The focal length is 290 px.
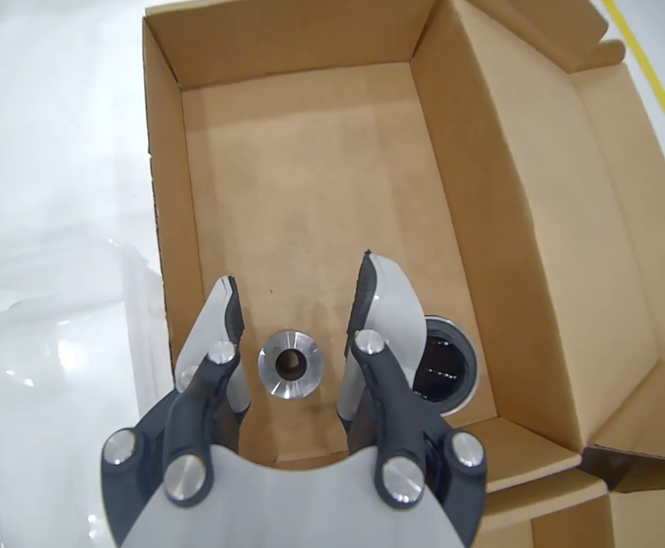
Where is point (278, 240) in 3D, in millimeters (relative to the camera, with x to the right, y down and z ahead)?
(-43, -25, 222)

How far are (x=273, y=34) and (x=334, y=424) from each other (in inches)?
11.38

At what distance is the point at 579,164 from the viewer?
9.50 inches

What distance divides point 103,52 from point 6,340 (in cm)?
26.2

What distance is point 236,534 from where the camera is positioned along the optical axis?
0.047 meters

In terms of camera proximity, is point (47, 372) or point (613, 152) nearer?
point (47, 372)

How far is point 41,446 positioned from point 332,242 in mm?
265

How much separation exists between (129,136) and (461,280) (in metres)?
0.296

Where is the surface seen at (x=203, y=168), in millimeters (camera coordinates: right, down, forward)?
(-104, -84, 223)

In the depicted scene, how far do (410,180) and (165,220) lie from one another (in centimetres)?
18.5

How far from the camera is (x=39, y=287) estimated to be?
0.647 feet

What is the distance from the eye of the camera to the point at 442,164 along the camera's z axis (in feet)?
0.790

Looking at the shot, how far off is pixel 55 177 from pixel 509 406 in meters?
0.395

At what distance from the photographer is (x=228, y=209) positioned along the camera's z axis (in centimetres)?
22.1

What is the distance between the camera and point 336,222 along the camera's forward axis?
229 millimetres

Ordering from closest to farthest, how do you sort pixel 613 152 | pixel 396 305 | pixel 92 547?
pixel 396 305 < pixel 92 547 < pixel 613 152

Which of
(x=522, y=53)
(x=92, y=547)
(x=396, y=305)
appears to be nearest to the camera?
(x=396, y=305)

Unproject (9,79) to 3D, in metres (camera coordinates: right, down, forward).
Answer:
(-0.298, -0.182, 0.221)

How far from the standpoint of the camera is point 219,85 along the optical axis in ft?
0.773

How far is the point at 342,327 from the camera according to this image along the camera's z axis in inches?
8.56

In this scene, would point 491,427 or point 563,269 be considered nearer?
point 563,269

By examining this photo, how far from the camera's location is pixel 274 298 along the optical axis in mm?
214

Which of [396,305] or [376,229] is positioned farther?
[376,229]
